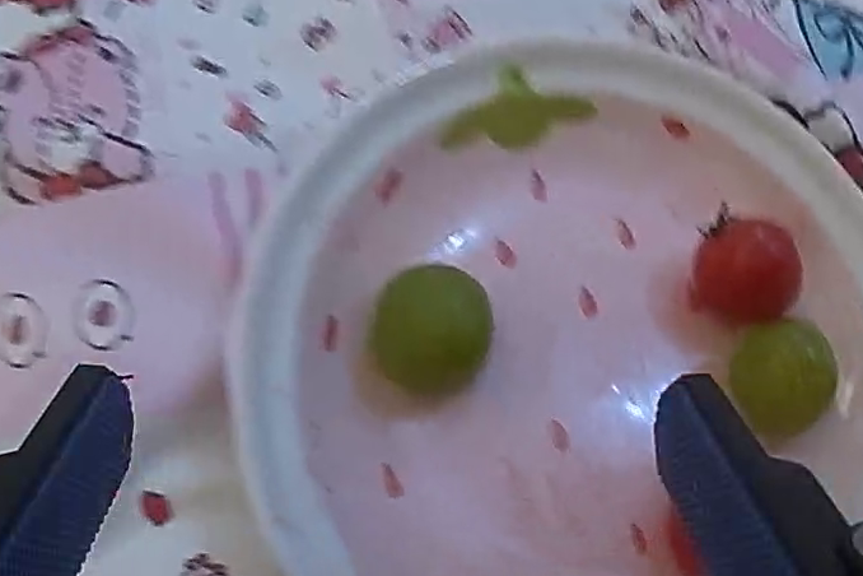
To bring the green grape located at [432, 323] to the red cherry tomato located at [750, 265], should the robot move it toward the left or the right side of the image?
right
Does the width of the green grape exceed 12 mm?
yep
